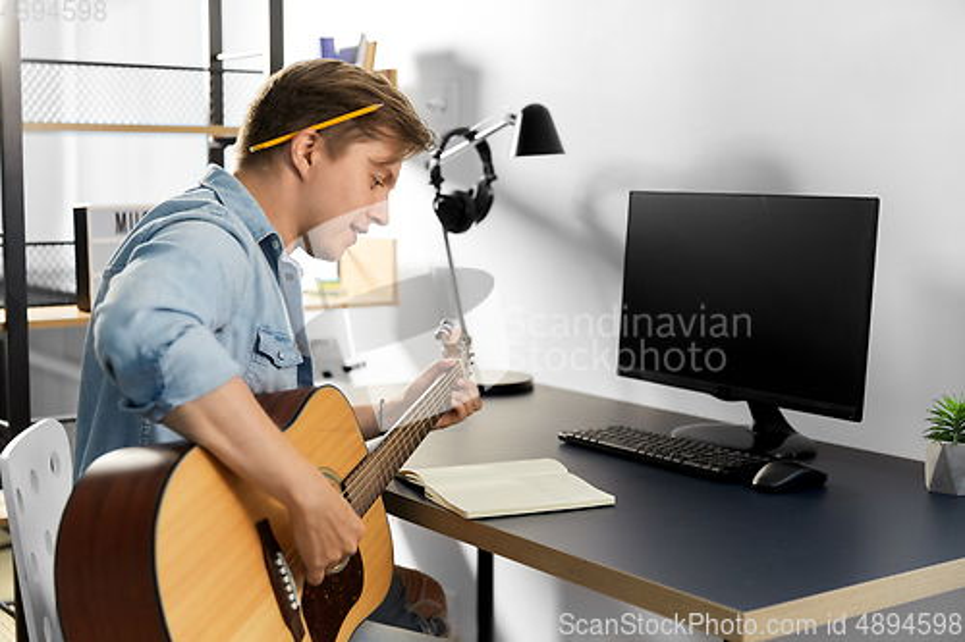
[request] Guess how far the computer keyboard located at (670, 452) is from the lens.
[reply] about 2.54 m
[request] I'm curious how long the guitar bridge located at (280, 581) is.
[reply] about 0.17 m
[request] Before I do anything, I need to know how wide the computer monitor located at (751, 307) is.
[reply] about 0.50 m
[request] If you measured the monitor stand located at (755, 434) with a tape, what would you get along its longest side?
[reply] about 0.24 m
[request] Camera distance of the monitor stand located at (755, 434)?
[reply] about 2.70 m
[request] How far is the monitor stand located at (755, 434) from the black desk lamp located at (483, 193)?
[reply] about 0.92 m
[request] Give me the depth of the guitar bridge located at (280, 581).
[reply] about 2.07 m
